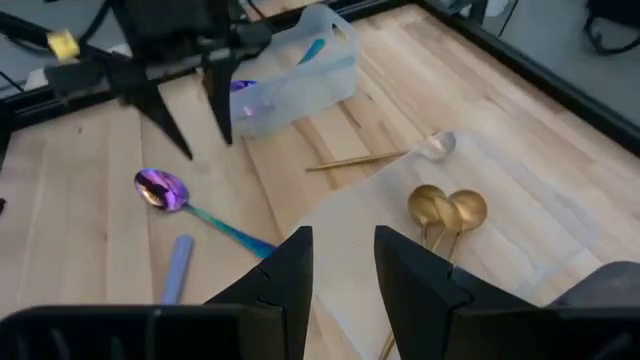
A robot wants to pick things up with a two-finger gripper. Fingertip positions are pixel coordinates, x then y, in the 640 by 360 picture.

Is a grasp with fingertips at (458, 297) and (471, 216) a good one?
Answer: No

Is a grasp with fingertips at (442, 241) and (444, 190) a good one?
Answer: Yes

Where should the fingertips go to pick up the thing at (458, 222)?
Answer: [[402, 200], [490, 228]]

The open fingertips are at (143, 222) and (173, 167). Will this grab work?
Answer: Yes

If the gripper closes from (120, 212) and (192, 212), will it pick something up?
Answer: No

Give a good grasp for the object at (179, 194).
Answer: [[151, 216], [176, 173]]

